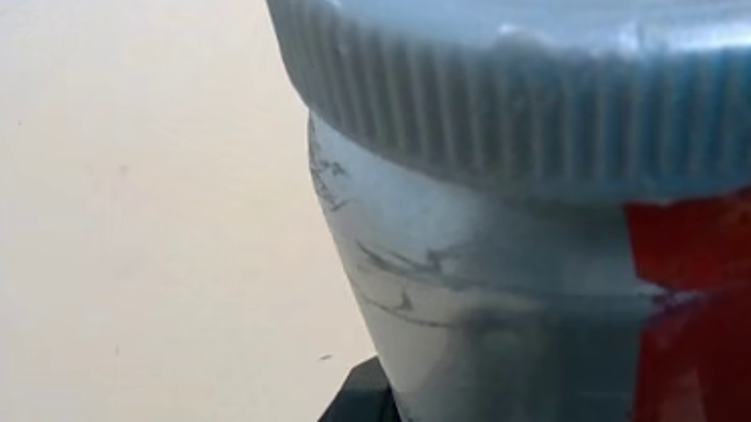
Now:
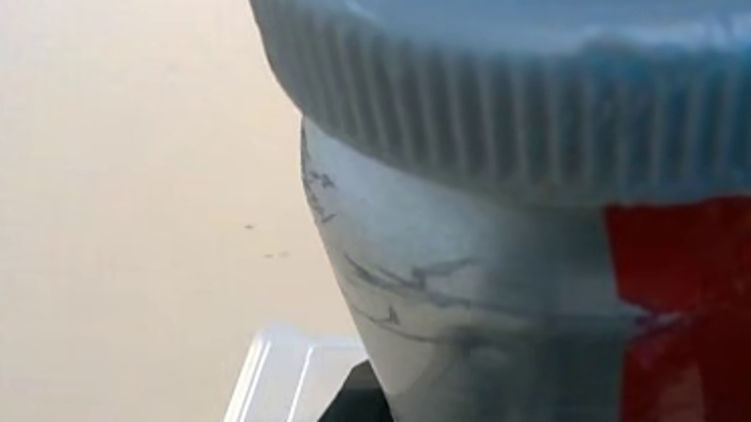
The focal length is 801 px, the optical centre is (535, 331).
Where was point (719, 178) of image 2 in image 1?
on the gripper
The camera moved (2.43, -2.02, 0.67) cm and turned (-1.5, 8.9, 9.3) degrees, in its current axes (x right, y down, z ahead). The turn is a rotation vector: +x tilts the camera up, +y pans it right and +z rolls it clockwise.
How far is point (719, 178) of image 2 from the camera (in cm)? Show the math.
Match in image 1: it moves with the camera, so can't triangulate
Depth by eye ≈ 5.4 cm
